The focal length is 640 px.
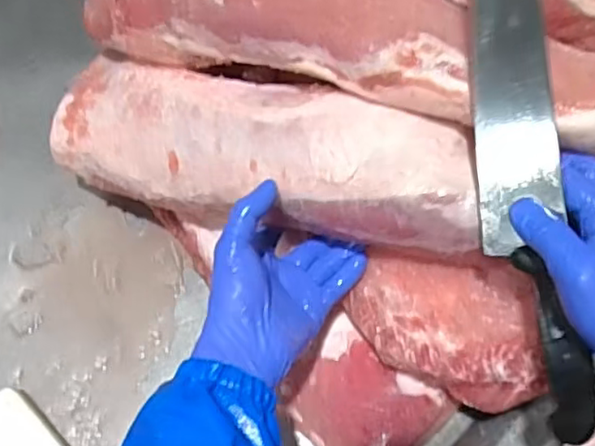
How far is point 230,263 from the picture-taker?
0.44 metres

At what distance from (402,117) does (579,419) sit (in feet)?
0.77

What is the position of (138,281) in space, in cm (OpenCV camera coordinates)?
(-15.5, 5.7, 62.3)

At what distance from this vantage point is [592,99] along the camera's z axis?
1.339ft

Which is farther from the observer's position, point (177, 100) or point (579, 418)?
point (177, 100)

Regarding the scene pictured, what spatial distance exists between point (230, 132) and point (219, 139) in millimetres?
11

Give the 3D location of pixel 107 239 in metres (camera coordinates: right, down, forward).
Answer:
(-0.192, 0.017, 0.646)

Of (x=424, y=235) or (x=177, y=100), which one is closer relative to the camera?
(x=424, y=235)

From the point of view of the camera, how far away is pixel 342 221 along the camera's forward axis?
0.46 meters

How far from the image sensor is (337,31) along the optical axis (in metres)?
0.46

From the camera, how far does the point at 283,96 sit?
50.0 cm

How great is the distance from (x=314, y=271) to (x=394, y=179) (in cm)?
10.9

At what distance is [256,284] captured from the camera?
437 mm

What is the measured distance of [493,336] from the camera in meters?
0.46

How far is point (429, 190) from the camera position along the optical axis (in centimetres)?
42.5

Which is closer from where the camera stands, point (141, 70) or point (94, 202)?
point (141, 70)

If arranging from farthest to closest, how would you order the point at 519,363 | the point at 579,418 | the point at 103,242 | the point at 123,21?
the point at 103,242
the point at 123,21
the point at 519,363
the point at 579,418

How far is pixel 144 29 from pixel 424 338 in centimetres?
34.7

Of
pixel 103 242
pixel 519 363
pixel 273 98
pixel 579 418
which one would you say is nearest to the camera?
pixel 579 418

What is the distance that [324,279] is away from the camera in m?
0.50

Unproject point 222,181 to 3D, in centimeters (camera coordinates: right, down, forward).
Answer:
(-5.9, -3.3, 50.2)

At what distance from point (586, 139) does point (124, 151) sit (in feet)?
1.23

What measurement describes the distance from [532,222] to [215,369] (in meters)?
0.21
